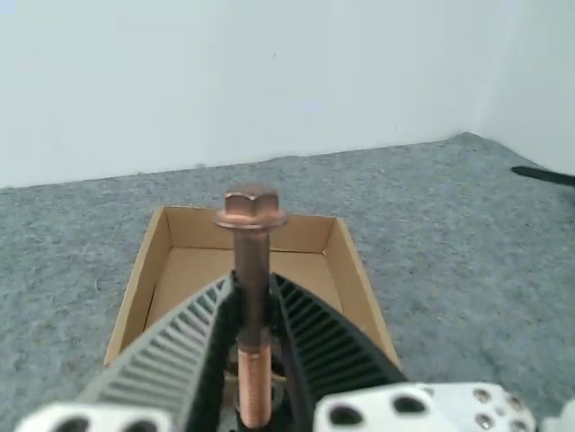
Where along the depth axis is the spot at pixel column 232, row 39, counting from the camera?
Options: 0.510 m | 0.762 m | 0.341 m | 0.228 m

0.510 m

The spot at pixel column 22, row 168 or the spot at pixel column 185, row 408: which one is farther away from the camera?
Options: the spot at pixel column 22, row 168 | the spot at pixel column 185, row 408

the spot at pixel column 22, row 168

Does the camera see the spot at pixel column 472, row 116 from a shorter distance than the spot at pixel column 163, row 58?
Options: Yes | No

No

